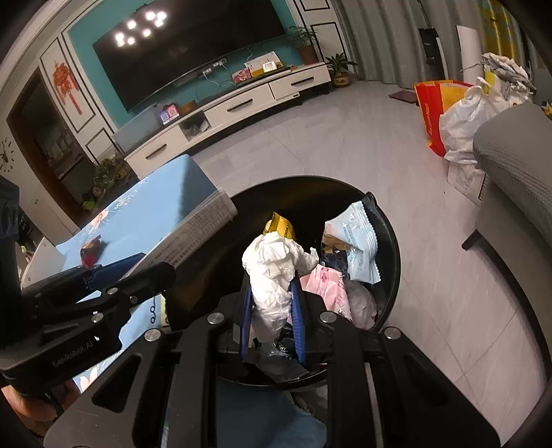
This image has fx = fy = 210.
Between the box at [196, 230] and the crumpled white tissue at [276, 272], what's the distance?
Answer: about 0.072 metres
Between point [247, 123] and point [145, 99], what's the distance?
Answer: about 1.028 metres
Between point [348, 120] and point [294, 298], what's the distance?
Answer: about 1.431 metres
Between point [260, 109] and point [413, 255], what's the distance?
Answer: about 1.647 metres
